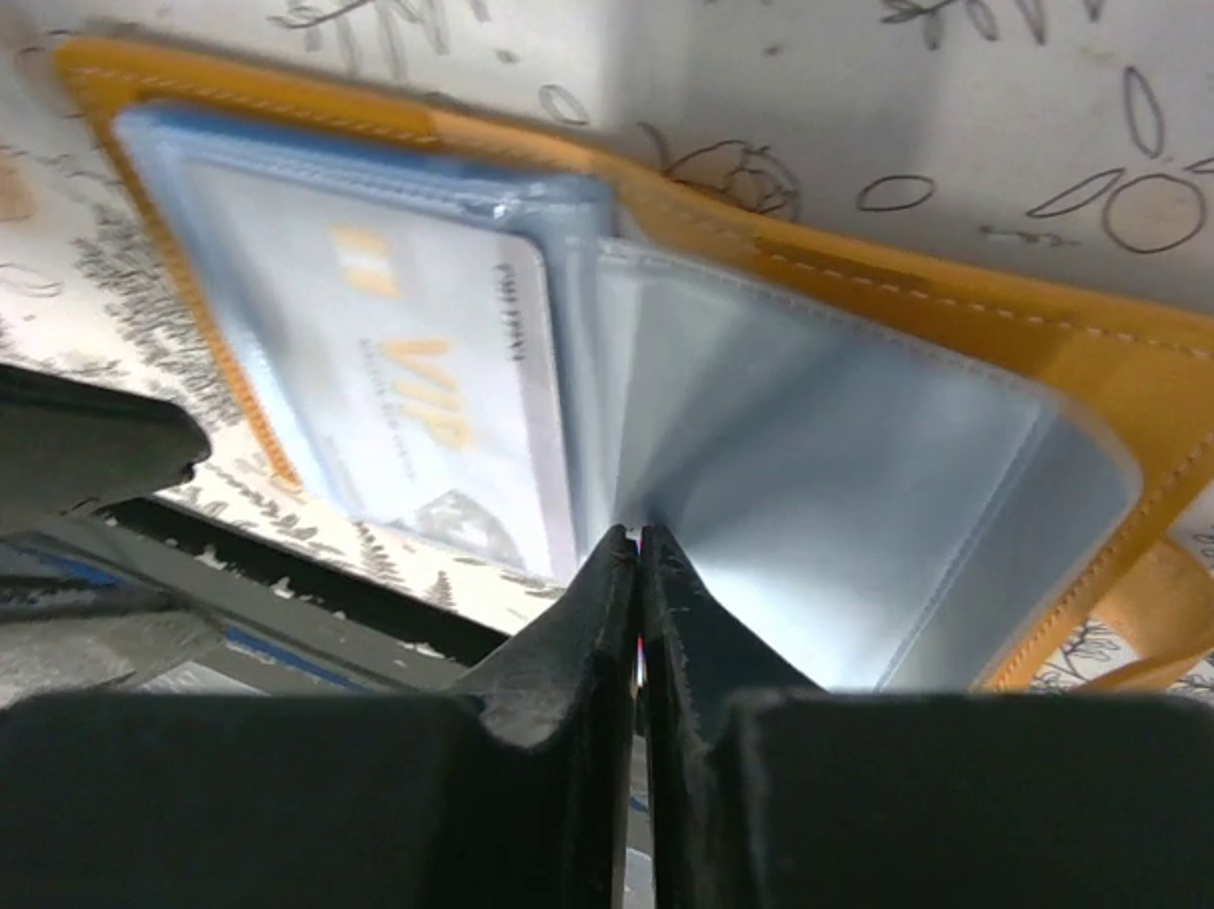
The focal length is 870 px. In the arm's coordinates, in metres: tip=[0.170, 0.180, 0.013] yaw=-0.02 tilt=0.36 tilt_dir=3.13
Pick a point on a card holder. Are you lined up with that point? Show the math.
Card holder: pixel (1182, 378)
Going straight down, the gripper lands at: (662, 493)
Offset right in the image: about 0.063 m
Offset up in the image: about 0.056 m
Image right, in the arm's axes = (cos(yaw), sin(yaw)) = (cos(-0.02), sin(-0.02)) = (1.000, -0.020)
Image up, in the arm's axes = (-sin(yaw), cos(yaw)) = (0.020, 1.000)
Move = offset right * image right + offset up * image up = 0.063 * (1.000, -0.020) + 0.056 * (0.020, 1.000) = (0.064, 0.055) m
Target = tip + move = (0.170, 0.180) + (0.064, 0.055) = (0.234, 0.235) m
Length of the move = sqrt(0.064^2 + 0.055^2) = 0.084 m
Lined up (within 0.02 m)? 0.084 >= 0.02, so no
